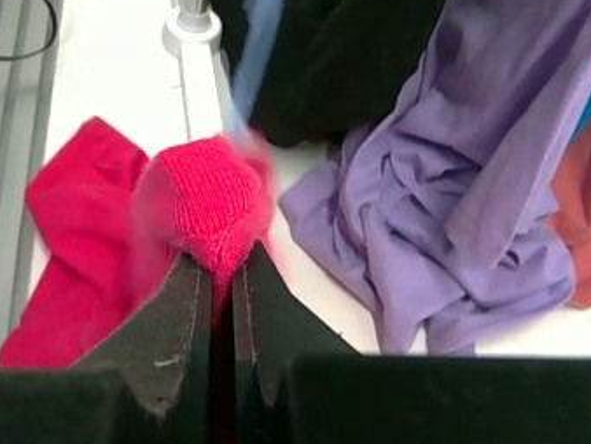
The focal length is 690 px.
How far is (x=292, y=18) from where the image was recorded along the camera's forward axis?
2.034ft

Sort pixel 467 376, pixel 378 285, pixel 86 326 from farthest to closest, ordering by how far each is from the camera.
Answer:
pixel 378 285 → pixel 86 326 → pixel 467 376

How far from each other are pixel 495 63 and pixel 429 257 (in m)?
0.151

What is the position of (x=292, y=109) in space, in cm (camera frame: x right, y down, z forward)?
(-0.3, -9.0, 54.4)

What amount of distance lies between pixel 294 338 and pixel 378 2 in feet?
1.220

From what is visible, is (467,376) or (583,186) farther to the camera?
(583,186)

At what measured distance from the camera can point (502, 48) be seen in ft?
1.614

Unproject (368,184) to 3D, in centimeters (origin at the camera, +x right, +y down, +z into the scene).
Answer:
(5.6, -3.0, 54.5)

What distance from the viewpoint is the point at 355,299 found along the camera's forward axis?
54.8cm

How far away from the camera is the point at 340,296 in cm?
54.7

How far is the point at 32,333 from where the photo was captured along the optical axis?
1.531 ft

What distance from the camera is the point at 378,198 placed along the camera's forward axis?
0.546 metres

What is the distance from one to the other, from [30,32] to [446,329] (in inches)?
18.61

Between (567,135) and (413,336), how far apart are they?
181 millimetres

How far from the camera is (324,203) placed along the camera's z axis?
0.573 metres

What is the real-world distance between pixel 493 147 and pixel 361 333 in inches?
6.64

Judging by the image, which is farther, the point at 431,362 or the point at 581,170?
the point at 581,170

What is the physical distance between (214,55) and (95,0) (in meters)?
0.150

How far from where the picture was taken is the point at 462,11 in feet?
1.787

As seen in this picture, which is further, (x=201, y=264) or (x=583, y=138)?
(x=583, y=138)

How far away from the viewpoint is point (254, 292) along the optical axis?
111 mm

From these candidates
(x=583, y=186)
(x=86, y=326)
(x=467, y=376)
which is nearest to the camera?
(x=467, y=376)

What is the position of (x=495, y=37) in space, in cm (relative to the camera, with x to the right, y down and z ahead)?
(14.4, -13.4, 50.1)
